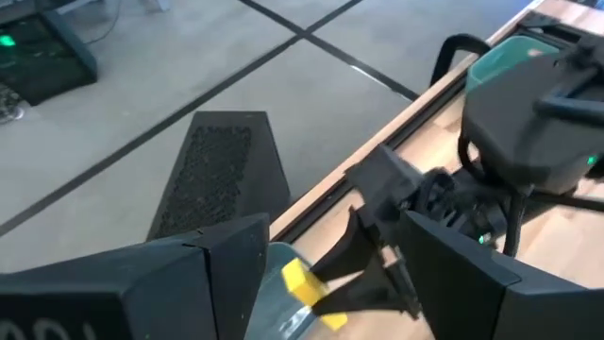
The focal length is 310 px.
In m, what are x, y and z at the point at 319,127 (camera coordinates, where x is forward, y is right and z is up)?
(1.694, 0.079, 0.255)

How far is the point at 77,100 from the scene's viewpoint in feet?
6.750

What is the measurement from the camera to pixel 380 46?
80.02 inches

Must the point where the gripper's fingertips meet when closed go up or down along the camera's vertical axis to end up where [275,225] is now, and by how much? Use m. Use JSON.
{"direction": "down", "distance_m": 0.058}

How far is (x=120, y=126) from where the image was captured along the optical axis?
187.9cm

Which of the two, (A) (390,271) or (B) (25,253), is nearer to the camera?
(A) (390,271)

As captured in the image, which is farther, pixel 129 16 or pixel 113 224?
pixel 129 16

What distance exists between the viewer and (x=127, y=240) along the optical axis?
1442 millimetres

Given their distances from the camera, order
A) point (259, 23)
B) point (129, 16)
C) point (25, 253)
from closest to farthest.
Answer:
point (25, 253), point (259, 23), point (129, 16)

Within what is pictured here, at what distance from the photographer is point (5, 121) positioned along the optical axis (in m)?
2.016

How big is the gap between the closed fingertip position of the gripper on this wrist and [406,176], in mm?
97

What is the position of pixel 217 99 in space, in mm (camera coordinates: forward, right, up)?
(1914, -549, 461)

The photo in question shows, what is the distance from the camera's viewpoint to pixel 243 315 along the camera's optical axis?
8.1cm

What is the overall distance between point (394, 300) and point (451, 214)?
0.077m

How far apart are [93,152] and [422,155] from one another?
1.925m

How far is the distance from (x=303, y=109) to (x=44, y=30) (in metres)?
1.657

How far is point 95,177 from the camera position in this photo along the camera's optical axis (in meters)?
1.677

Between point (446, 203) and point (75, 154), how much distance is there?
7.064 ft

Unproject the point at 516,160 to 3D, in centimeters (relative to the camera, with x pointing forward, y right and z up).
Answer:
(15.1, 10.5, 0.7)

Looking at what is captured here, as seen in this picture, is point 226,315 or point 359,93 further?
point 359,93

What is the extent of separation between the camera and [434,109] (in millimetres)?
541

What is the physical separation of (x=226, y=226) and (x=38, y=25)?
250.1cm

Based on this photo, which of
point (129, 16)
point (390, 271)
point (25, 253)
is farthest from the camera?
point (129, 16)

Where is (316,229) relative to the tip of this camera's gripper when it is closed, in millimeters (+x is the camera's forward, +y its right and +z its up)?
(342, 7, -63)

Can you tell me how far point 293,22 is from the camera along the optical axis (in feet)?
7.567

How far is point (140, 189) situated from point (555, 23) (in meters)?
1.735

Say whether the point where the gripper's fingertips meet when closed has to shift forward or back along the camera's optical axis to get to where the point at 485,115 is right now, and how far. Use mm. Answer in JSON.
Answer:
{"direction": "forward", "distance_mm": 53}
